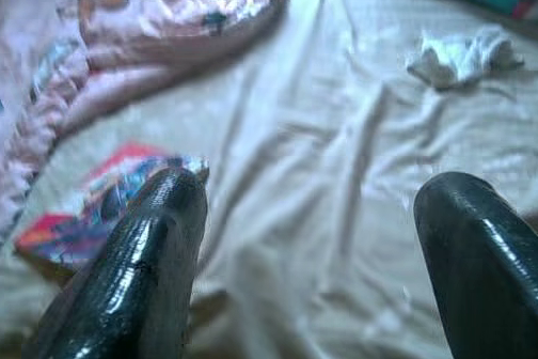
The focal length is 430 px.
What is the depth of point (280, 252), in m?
0.47
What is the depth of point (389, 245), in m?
0.47
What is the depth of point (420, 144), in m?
0.59
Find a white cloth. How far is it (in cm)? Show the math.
Position in the image: (452, 61)
Endpoints: (407, 65), (513, 50)
Apparent size = √((513 − 407)² + (65 − 50)²) = 107 px
Actual size ≈ 17.8 cm
Distance from the camera = focal length × actual size ÷ apparent size = 430 × 17.8 ÷ 107 = 71.5 cm
